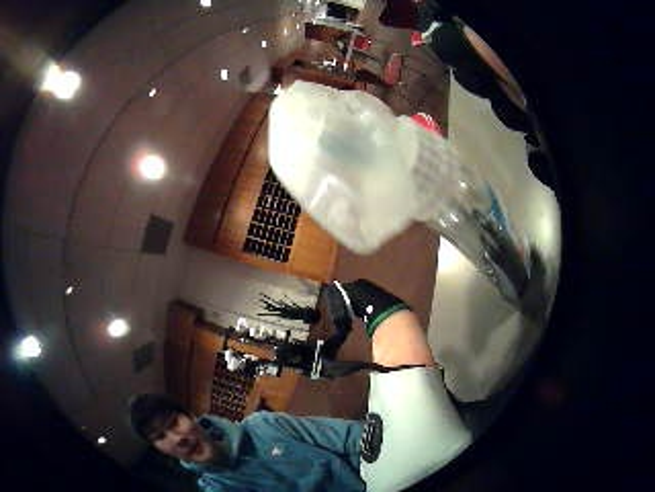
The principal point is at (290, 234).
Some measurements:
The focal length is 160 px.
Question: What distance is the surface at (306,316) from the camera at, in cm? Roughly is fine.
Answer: Roughly 267 centimetres.

